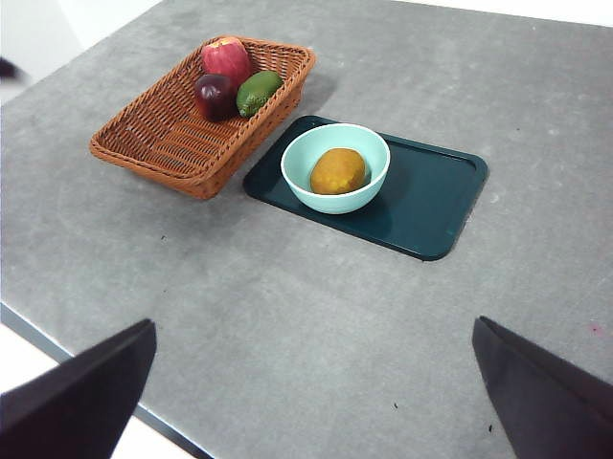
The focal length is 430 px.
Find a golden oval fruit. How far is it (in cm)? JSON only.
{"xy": [338, 170], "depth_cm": 47.8}
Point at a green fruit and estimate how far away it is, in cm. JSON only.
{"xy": [257, 92], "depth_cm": 57.8}
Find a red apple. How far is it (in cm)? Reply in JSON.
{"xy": [227, 60], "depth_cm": 61.7}
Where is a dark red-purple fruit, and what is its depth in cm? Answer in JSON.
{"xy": [215, 94], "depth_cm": 58.2}
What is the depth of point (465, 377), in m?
0.367
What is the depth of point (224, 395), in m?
0.383
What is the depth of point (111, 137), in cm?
56.3
